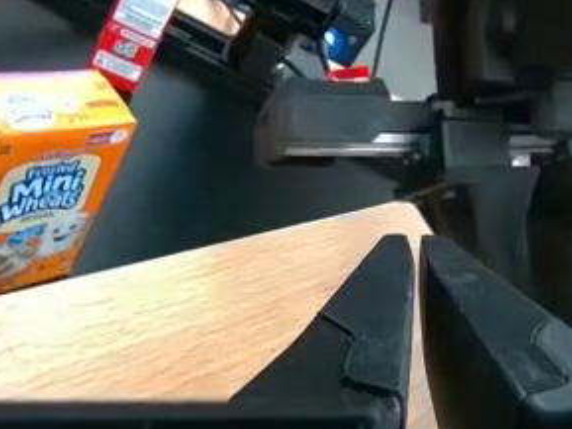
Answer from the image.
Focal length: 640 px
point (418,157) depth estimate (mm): 203
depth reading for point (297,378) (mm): 64
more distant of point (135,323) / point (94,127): point (94,127)
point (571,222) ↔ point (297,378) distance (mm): 172
